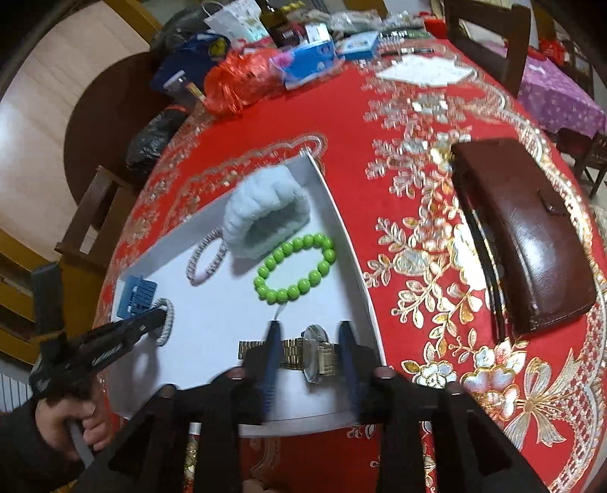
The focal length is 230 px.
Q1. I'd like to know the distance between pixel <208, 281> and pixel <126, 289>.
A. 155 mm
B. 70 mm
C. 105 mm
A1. A.

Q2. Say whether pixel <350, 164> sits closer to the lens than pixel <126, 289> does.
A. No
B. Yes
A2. B.

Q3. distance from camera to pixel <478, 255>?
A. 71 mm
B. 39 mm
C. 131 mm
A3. C.

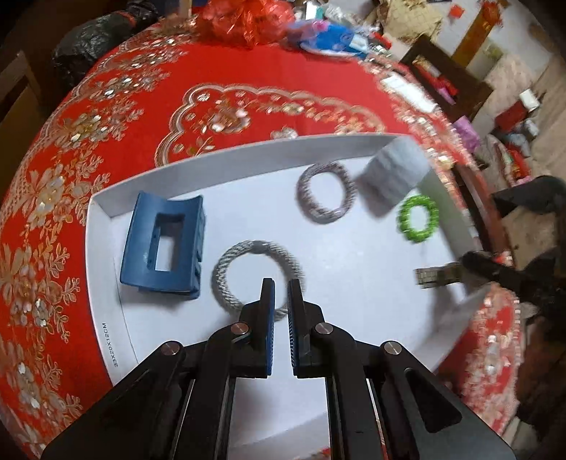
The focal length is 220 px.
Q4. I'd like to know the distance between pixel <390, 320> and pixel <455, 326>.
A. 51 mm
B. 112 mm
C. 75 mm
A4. C.

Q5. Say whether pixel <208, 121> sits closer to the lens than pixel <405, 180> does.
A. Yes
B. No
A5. B.

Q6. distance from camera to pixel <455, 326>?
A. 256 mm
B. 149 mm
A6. B.

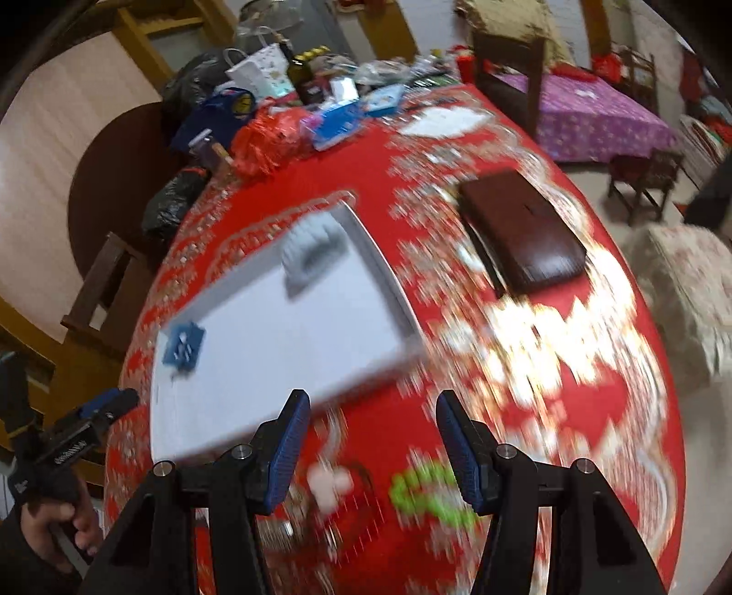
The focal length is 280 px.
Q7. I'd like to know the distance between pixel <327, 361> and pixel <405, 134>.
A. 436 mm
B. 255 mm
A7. A.

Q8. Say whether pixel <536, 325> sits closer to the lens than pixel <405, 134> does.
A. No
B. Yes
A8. B.

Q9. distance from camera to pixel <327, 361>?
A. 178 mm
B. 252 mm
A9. B.

